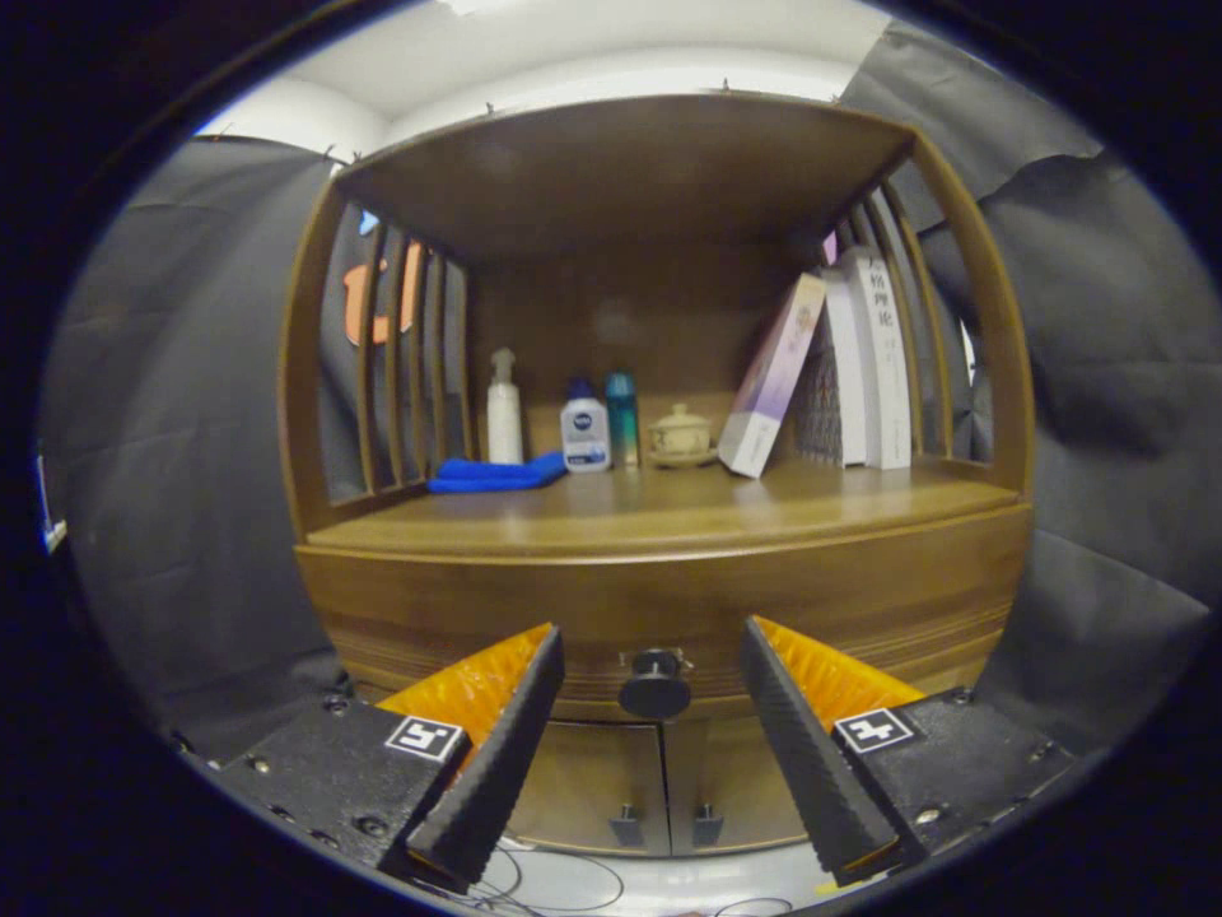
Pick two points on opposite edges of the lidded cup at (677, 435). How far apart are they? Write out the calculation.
True size ≈ 7.4 cm
Edges: (648, 435), (712, 435)
Size in pixels = 712 - 648 = 64 px
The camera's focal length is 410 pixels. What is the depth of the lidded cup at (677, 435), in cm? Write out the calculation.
Depth = focal length × true size / size in pixels = 410 × 7.4 / 64 = 47.4 cm
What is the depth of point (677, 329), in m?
0.54
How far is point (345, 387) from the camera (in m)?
0.82
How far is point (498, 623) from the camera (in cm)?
21.6
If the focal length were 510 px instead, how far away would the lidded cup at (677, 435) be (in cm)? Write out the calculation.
Depth = focal length × true size / size in pixels = 510 × 7.4 / 64 = 59.0 cm
